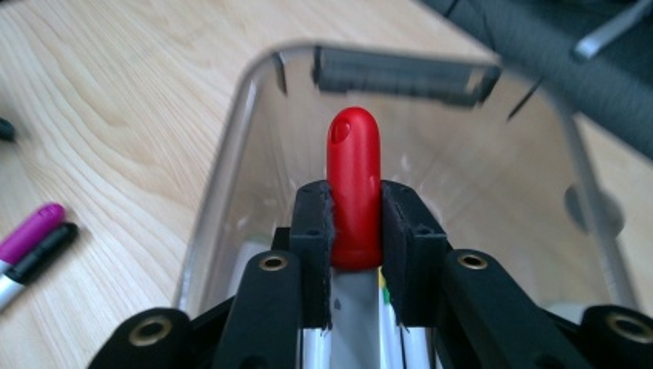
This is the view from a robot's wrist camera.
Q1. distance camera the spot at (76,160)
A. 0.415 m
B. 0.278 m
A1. B

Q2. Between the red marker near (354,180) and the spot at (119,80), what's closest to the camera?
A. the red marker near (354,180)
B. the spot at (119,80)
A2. A

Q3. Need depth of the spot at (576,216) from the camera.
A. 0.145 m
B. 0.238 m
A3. A

